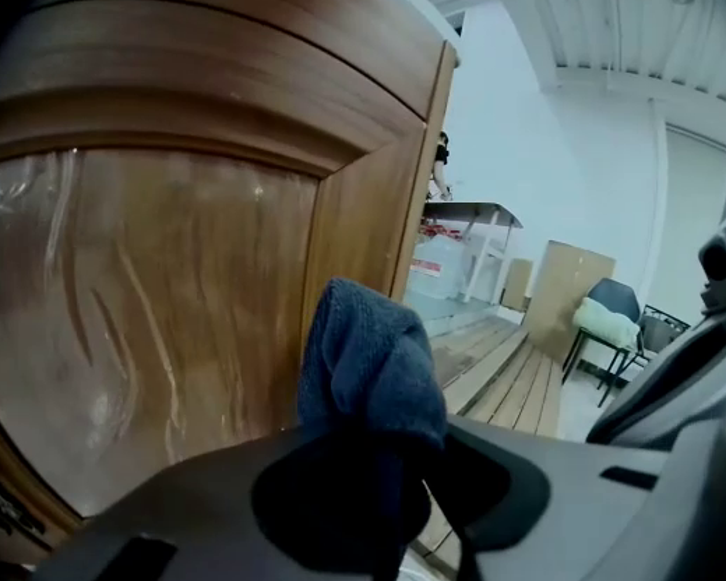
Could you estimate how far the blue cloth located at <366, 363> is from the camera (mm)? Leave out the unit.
77
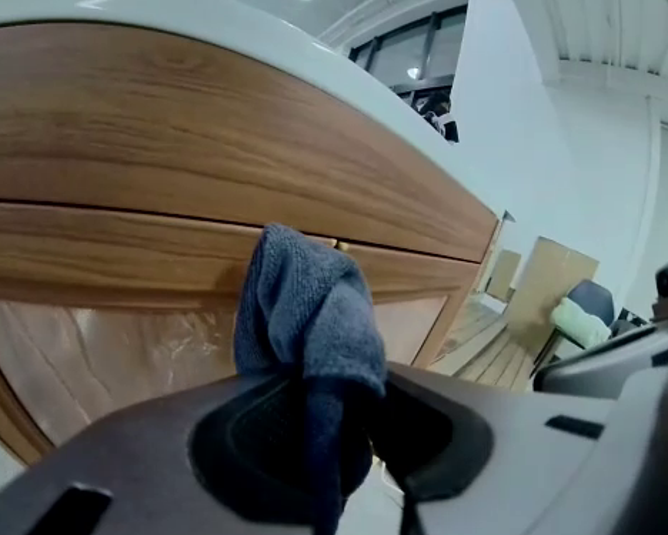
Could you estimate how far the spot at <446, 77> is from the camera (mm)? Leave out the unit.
2329
